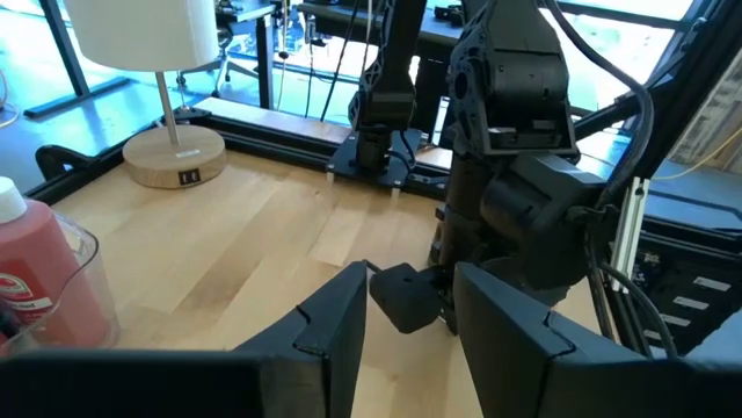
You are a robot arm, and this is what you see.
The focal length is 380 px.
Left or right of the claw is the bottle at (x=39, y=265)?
left

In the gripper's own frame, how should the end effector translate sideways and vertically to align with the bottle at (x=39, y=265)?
0.254 m left, then 0.073 m down

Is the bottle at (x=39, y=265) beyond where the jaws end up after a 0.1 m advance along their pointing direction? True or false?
true

